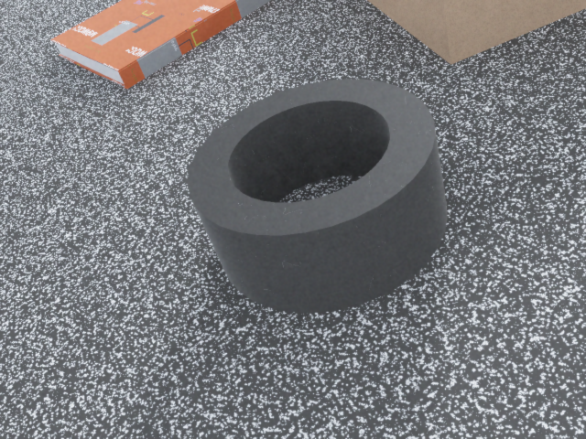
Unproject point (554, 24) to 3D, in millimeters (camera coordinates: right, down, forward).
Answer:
(165, -123, 424)

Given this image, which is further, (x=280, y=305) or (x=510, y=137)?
(x=510, y=137)

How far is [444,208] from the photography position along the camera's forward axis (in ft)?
1.021

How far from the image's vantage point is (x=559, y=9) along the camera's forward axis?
42.3 cm

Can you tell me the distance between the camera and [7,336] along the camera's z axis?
0.337 meters

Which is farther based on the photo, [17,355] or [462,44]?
[462,44]

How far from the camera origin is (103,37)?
0.561 metres

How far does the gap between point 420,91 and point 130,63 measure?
0.228 metres

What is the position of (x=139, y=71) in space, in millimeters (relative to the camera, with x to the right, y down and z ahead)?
(-117, -113, 515)

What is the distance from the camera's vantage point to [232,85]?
1.556ft

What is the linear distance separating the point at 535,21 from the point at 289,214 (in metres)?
0.245

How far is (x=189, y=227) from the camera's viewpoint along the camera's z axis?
1.198 feet

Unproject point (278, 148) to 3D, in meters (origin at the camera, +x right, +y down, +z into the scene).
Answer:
(-0.007, -0.037, 0.347)

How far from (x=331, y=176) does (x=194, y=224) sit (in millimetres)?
79

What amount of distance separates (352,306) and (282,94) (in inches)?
4.77

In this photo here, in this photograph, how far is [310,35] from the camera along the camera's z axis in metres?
0.501

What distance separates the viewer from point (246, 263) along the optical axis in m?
0.289

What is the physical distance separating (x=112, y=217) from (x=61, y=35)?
10.83 inches

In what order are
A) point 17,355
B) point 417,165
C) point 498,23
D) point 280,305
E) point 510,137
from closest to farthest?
1. point 417,165
2. point 280,305
3. point 17,355
4. point 510,137
5. point 498,23

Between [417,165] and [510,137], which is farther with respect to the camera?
[510,137]

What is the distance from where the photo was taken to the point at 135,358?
0.303m

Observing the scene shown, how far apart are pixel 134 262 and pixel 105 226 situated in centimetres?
4.3

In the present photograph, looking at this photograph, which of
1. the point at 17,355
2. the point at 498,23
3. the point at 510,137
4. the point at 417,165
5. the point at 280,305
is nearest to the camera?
the point at 417,165
